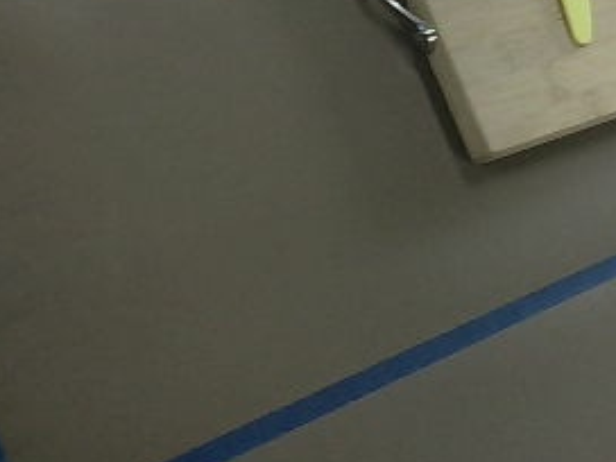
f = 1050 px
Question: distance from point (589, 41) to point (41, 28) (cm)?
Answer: 26.0 cm

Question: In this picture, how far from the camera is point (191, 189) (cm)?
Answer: 44.2 cm

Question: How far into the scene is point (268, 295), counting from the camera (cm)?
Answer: 44.4 cm

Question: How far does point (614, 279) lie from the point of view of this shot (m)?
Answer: 0.503 m

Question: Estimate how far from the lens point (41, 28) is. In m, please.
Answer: 0.435 m

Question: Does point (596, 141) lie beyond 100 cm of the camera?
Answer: no

